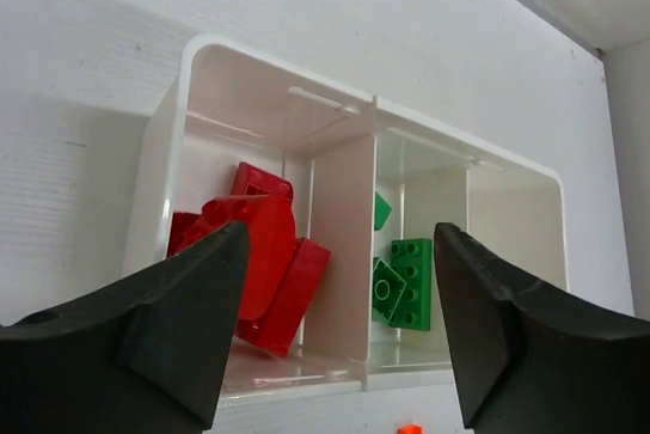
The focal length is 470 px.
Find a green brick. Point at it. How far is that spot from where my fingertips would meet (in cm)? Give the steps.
Where the fingertips would meet: pixel (347, 232), depth ≈ 14.9 cm
Green brick: pixel (409, 257), depth ≈ 33.4 cm
Forward = object depth − fingertip depth = 33.4 − 14.9 = 18.5 cm
Right of the fingertips ≈ 3.7 cm
Down from the fingertips ≈ 3.8 cm
Total distance = √(forward² + right² + down²) = √(18.5² + 3.7² + 3.8²) = 19.2 cm
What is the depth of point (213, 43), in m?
0.19
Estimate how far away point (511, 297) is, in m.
0.09
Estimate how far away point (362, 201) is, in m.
0.27
